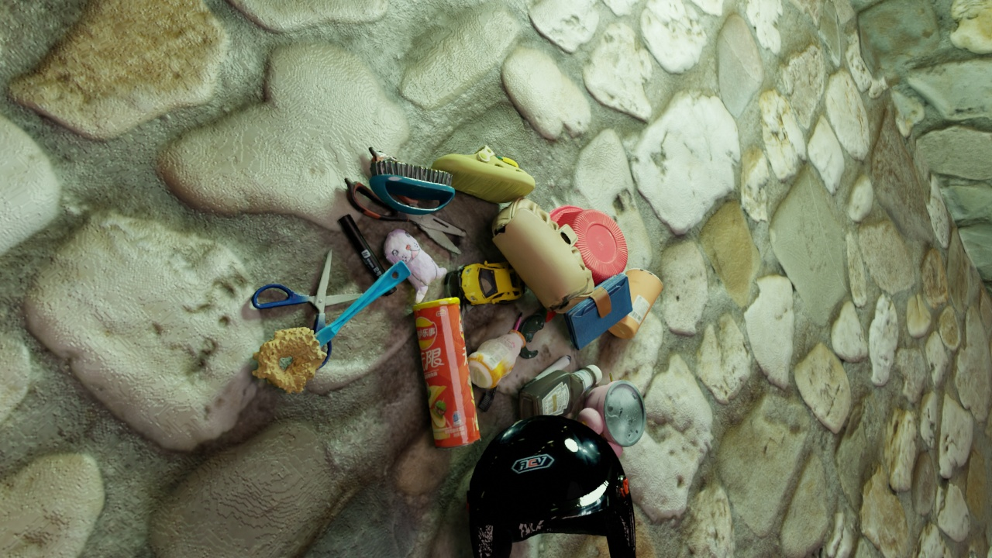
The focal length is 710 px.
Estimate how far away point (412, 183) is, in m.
1.03
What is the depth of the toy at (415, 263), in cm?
106.4
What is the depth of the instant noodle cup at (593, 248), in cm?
129.4
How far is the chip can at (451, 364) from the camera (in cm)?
105.3
